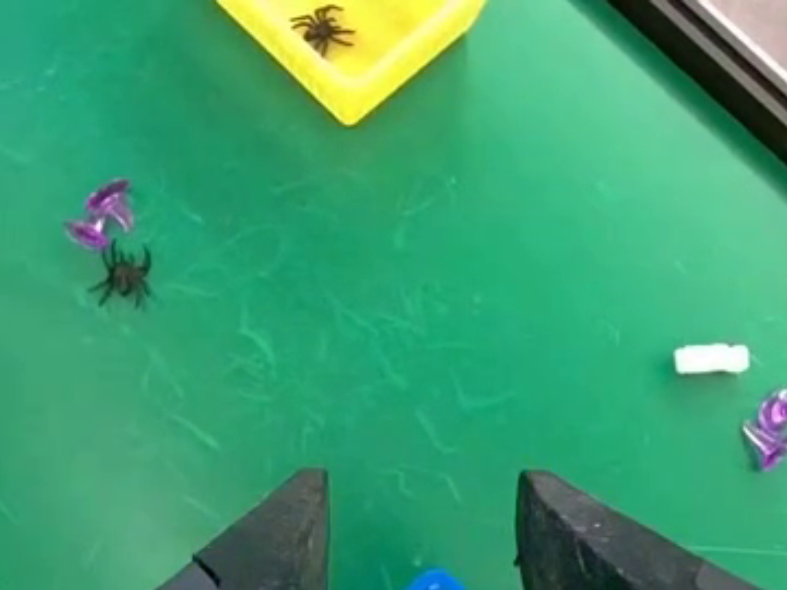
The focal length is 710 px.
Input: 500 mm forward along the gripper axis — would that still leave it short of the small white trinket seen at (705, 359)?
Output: No
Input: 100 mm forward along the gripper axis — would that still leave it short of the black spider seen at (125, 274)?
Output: Yes
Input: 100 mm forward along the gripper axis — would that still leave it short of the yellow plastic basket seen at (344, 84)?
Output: Yes
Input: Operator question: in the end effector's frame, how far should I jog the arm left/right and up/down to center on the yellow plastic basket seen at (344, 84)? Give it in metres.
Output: left: 0.023 and up: 0.072
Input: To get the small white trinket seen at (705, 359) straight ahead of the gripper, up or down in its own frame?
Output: down
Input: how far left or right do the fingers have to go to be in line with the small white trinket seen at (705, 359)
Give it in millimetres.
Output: right: 141
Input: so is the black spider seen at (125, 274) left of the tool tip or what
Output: Yes
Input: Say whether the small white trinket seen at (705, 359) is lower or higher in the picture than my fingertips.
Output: Higher
